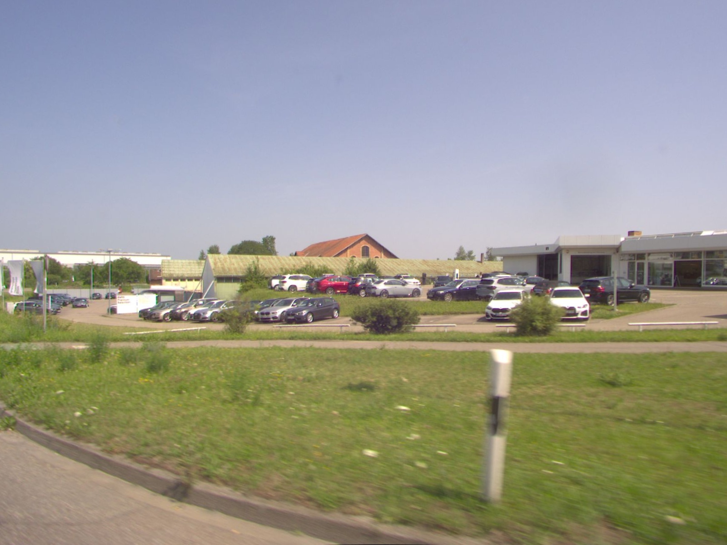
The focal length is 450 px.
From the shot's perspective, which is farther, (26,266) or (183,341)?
(26,266)

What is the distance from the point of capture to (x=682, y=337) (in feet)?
42.4

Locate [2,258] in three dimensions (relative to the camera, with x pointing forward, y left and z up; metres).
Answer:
(47.71, 37.42, 1.38)

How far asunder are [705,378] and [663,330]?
8.01 m

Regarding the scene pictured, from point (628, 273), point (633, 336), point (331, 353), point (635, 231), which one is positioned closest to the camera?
point (331, 353)

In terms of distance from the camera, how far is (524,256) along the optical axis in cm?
6599

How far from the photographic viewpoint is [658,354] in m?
10.4

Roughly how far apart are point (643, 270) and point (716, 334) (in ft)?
125

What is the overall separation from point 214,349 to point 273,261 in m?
57.9

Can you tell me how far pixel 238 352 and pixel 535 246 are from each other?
191ft

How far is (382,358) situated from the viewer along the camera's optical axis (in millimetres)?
10702

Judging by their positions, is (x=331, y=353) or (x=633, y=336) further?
(x=633, y=336)

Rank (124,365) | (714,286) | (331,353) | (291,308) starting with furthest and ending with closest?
1. (714,286)
2. (291,308)
3. (331,353)
4. (124,365)

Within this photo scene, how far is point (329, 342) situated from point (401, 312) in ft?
10.8

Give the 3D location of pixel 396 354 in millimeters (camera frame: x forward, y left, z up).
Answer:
(10987, -834, -1966)

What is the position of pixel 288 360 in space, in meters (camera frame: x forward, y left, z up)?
(10.21, 1.71, -1.93)

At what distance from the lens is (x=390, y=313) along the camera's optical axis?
1571 cm

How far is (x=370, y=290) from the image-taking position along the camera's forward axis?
3336 cm

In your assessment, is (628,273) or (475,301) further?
(628,273)

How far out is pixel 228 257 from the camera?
66331 millimetres

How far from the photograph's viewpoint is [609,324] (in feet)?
61.8

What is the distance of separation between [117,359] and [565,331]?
13.4 metres

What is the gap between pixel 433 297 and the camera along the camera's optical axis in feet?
95.1
